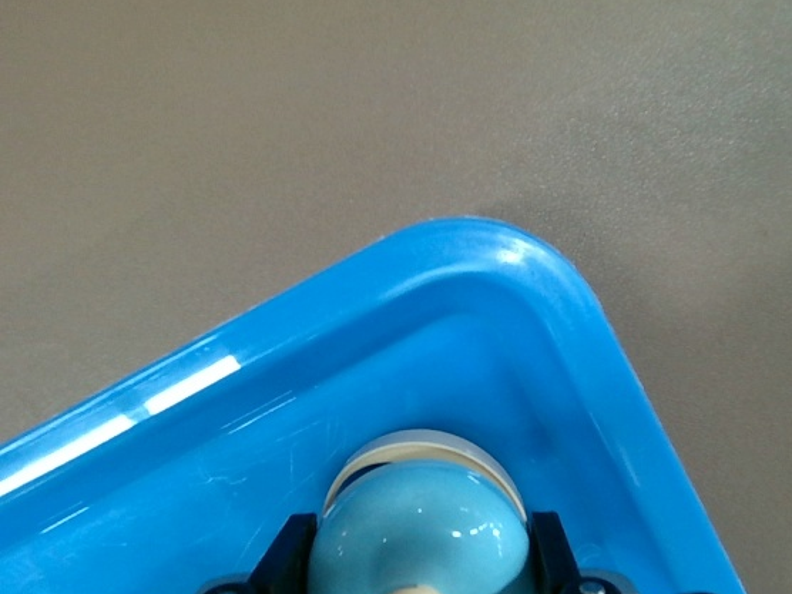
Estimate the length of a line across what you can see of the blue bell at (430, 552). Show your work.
True size ≈ 5.3 cm
Edge pixels: (311, 552), (530, 552)
Size in the image = 530 − 311 = 219 px
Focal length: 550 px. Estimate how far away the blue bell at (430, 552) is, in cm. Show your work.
Distance from the camera = focal length × true size / size in the image = 550 × 5.3 / 219 = 13.3 cm
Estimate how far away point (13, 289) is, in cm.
16.8
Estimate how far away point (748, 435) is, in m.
0.166
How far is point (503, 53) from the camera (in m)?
0.160
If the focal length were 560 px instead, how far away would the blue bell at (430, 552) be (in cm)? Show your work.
Distance from the camera = focal length × true size / size in the image = 560 × 5.3 / 219 = 13.6 cm
